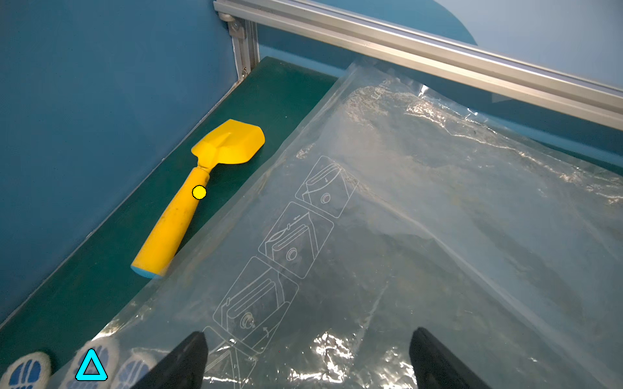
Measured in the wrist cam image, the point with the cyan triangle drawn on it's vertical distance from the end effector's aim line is 7.4 cm down.
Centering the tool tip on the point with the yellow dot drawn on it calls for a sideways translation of 10.5 cm left.
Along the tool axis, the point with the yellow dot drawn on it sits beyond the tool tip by 12.8 cm.
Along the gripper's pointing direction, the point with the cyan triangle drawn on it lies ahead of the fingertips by 2.4 cm.
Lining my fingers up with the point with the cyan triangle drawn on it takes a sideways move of 15.1 cm left.
